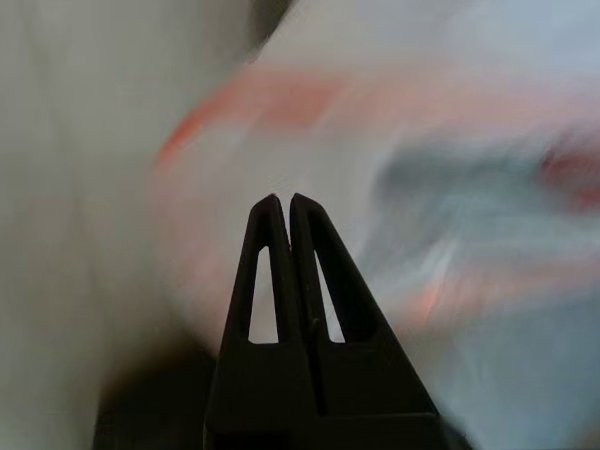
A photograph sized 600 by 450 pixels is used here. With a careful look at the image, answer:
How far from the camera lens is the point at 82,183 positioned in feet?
1.524

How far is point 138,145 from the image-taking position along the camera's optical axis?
46.0 cm

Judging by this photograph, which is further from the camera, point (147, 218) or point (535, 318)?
point (535, 318)

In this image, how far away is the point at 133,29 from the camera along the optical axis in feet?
1.333

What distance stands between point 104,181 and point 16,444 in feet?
1.628

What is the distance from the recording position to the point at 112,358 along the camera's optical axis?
0.603 m

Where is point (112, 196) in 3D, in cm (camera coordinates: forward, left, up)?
(48.1, 21.3, 3.3)

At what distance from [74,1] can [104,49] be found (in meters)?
0.046

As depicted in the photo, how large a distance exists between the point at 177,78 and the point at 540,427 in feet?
3.178

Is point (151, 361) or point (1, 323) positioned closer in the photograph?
point (1, 323)

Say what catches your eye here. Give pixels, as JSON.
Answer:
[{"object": "new bag", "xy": [424, 202]}]

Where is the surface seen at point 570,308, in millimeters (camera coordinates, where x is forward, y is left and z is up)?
(827, -465, -145)

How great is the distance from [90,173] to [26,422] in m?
0.443

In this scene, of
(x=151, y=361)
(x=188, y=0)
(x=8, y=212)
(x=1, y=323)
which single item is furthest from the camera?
(x=151, y=361)

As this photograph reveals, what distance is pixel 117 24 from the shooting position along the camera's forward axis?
0.400m

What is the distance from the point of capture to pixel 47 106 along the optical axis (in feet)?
1.372

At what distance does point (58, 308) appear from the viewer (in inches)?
21.27

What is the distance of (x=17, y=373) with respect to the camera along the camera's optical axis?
578 mm
